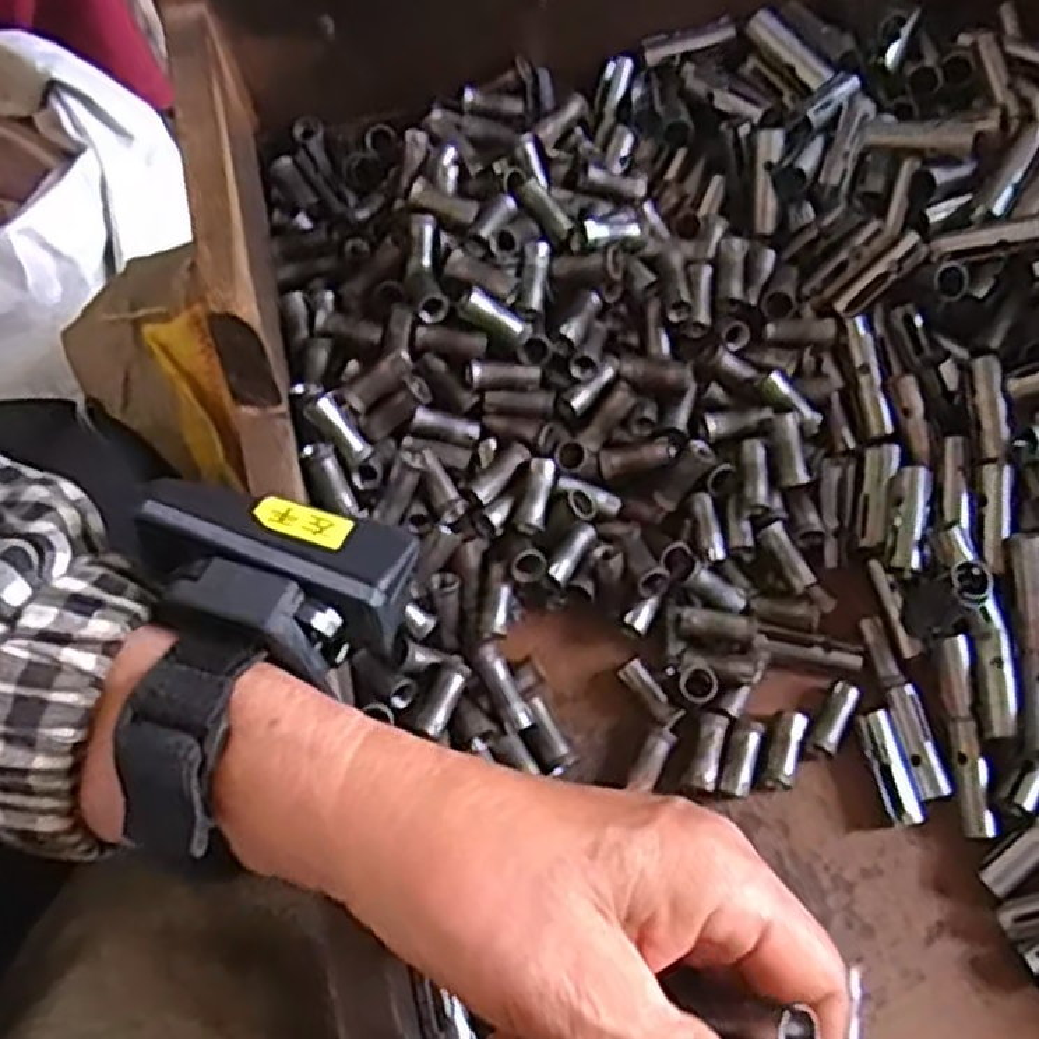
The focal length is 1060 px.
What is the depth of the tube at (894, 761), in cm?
34.7
